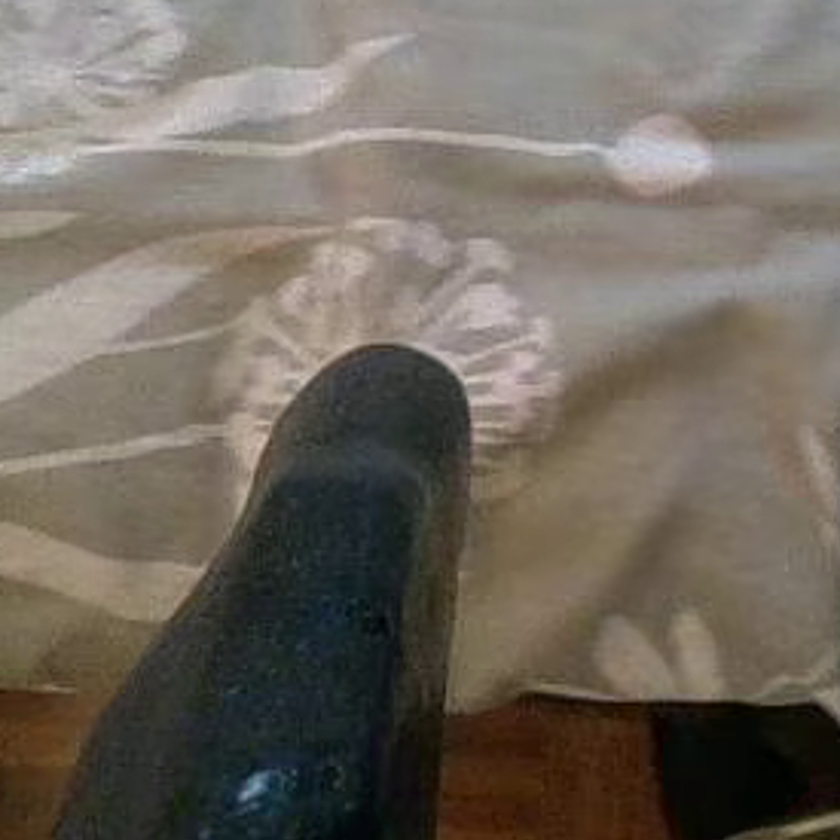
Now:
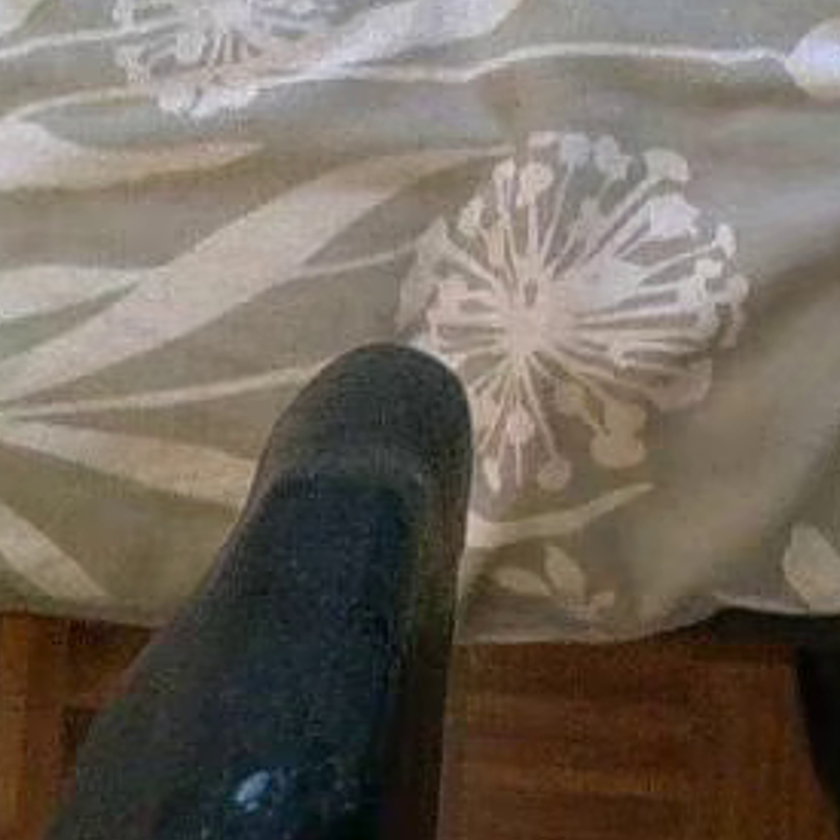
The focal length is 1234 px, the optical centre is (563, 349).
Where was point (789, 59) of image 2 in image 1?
[613, 154]
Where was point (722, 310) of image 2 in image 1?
[537, 402]
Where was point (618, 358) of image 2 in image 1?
hidden
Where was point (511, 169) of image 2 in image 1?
[331, 252]
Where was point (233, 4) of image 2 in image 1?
[54, 68]
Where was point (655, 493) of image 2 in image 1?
[470, 581]
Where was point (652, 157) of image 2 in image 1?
[473, 245]
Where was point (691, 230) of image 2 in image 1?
[509, 321]
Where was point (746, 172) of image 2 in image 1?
[567, 264]
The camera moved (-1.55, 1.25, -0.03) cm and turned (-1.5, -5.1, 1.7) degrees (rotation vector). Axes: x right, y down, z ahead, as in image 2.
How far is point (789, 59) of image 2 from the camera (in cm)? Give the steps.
Match in image 1: (613, 154)
Lens distortion: small
With the camera's turn undone = (613, 154) rotated by (1.5, 5.1, -1.7) degrees = (718, 116)
Disparity in x = 718 - 789 = -71 px
Pixels from centre = 718 - 563 = 155 px
Depth = (focal length * move right - pixels from centre * move ahead) / disparity = (1234 * (-1.55) - 155 * (-0.03)) / (-71) = (-1912.7 - (-4.65)) / (-71) = -1908.05 / (-71) = 26.9 cm
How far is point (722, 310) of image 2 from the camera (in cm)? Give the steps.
Match in image 1: (537, 402)
Lens distortion: small
With the camera's turn undone = (537, 402) rotated by (1.5, 5.1, -1.7) degrees = (648, 369)
Disparity in x = 648 - 722 = -74 px
Pixels from centre = 648 - 563 = 85 px
Depth = (focal length * move right - pixels from centre * move ahead) / disparity = (1234 * (-1.55) - 85 * (-0.03)) / (-74) = (-1912.7 - (-2.55)) / (-74) = -1910.15 / (-74) = 25.8 cm
